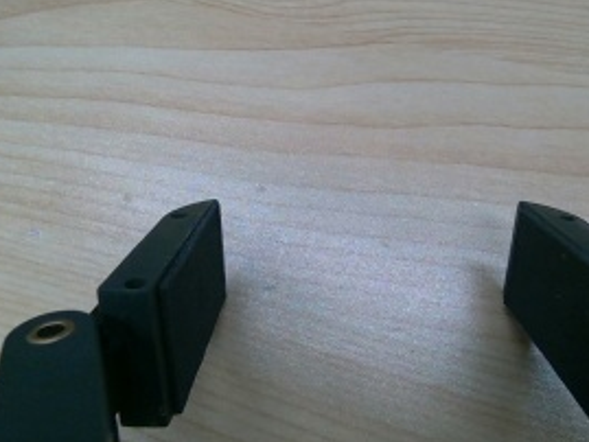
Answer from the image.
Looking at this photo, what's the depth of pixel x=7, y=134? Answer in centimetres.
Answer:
approx. 13.2 centimetres
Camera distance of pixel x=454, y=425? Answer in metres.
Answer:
approx. 0.089 metres
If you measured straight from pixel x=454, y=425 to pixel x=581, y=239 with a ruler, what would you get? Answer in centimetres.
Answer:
approx. 4.3 centimetres
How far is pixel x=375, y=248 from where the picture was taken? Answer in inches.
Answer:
approx. 4.3 inches
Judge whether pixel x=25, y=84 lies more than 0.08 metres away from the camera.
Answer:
yes
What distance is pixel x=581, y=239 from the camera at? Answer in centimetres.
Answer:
approx. 7.3 centimetres
